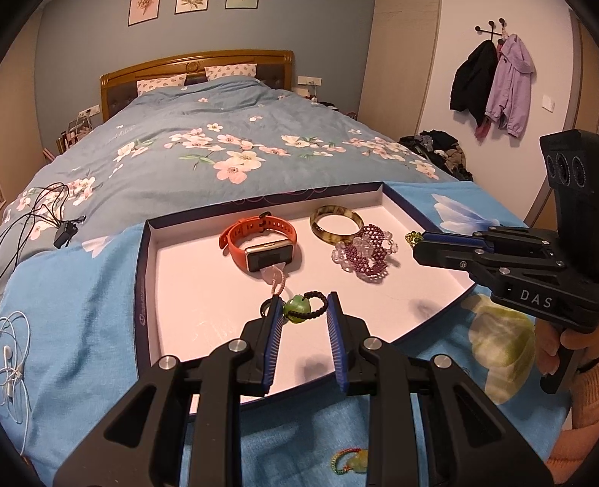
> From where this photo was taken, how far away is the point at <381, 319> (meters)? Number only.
0.179
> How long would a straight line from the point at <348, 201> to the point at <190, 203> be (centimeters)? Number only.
27.6
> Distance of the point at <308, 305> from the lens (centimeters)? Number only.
12.4
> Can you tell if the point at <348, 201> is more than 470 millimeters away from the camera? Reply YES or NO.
NO.
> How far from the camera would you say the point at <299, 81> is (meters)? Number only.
1.911
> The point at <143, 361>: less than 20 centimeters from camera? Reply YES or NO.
YES.
